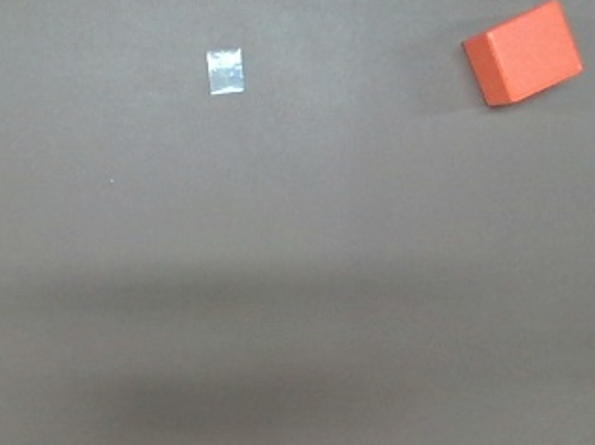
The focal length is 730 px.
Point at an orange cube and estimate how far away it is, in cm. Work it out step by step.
Pixel: (524, 55)
Edges: (508, 21), (540, 91)
Size in pixels = sqrt((540 - 508)^2 + (91 - 21)^2) = 77 px
Physical size ≈ 4.9 cm
Depth = focal length * physical size / size in pixels = 730 * 4.9 / 77 = 46.5 cm
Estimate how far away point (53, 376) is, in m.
0.56
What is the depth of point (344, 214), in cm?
53.3
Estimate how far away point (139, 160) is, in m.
0.53
